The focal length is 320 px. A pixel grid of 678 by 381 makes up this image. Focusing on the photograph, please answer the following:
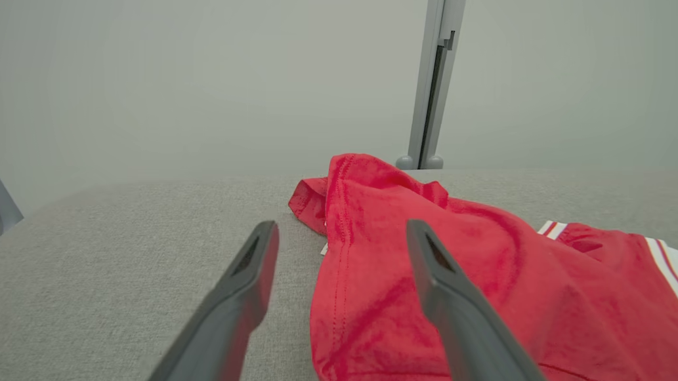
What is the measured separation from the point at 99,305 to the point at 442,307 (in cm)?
26.6

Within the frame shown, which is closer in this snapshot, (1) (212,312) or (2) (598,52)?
(1) (212,312)

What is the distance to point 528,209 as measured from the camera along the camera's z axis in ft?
1.107

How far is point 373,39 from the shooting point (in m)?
0.641

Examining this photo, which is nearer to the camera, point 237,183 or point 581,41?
point 237,183

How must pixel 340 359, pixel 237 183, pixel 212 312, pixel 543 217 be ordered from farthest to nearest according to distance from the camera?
pixel 237 183
pixel 543 217
pixel 340 359
pixel 212 312

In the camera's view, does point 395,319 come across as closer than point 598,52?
Yes

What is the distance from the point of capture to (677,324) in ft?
0.641

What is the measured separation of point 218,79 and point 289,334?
0.601 m

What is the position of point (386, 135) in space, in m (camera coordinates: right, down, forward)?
(0.114, -0.128, 0.743)

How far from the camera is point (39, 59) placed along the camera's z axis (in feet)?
2.075

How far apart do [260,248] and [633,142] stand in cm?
102.0

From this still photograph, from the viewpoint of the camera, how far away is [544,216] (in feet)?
1.067

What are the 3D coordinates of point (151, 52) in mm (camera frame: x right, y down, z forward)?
(-363, -269, 640)

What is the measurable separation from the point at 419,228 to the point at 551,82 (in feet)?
2.539

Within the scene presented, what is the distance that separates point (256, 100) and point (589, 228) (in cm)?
62.0

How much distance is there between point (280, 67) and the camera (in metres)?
0.662

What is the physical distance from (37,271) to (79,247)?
1.43 inches

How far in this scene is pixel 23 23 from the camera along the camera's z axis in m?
0.598

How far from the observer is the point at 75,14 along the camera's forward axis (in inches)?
23.61

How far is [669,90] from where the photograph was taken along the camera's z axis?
0.688 metres

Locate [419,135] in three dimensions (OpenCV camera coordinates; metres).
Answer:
(0.191, -0.130, 0.750)

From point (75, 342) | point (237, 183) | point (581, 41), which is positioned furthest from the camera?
point (581, 41)
